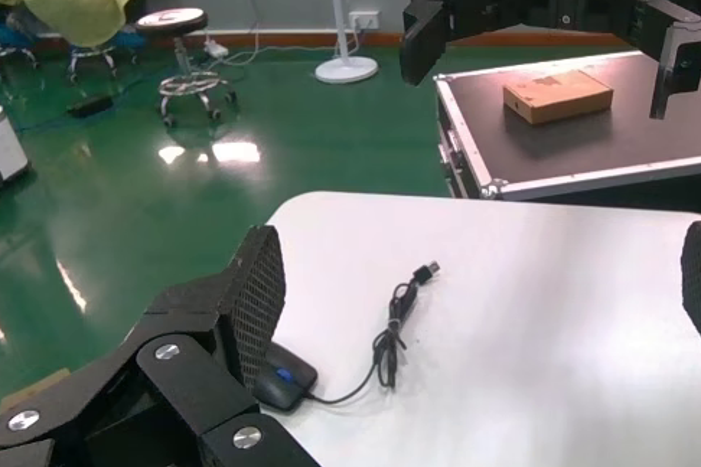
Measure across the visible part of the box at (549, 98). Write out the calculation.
Actual size ≈ 26.0 cm
Edges: (509, 107), (605, 86)
Apparent size = sqrt((605 - 509)^2 + (107 - 86)^2) = 98 px
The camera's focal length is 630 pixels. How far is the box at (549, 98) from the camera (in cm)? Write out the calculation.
Distance = focal length * actual size / apparent size = 630 * 26.0 / 98 = 167.1 cm
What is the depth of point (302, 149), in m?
2.68
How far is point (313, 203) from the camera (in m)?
0.85
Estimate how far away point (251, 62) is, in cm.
349.2
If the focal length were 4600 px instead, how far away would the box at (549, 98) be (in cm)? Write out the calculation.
Distance = focal length * actual size / apparent size = 4600 * 26.0 / 98 = 1220.4 cm
